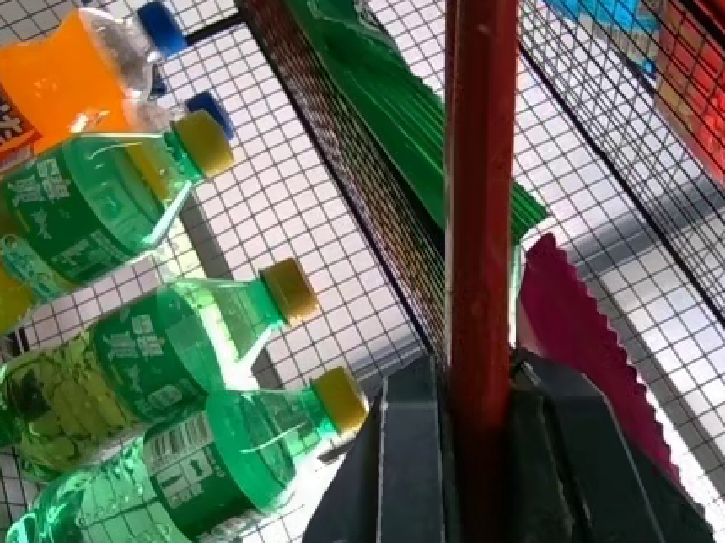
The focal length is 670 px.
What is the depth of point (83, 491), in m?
0.277
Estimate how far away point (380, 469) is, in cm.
7.0
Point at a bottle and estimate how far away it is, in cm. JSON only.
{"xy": [81, 209], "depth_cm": 28.4}
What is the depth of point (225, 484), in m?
0.270
